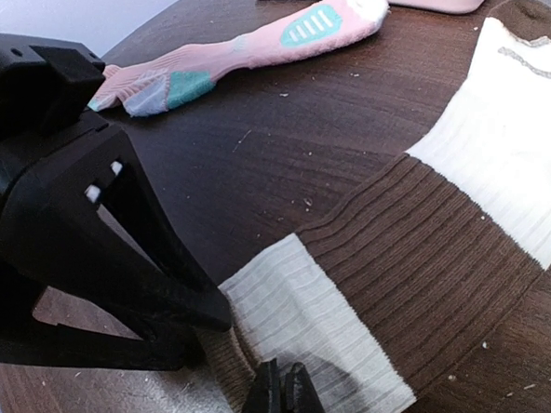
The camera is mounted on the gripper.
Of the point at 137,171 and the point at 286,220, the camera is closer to the point at 137,171.
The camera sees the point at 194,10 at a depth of 43.4 cm.
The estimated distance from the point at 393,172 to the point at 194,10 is 46.7 cm.
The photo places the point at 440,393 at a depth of 7.7 cm.
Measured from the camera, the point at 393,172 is 13.0 cm away.
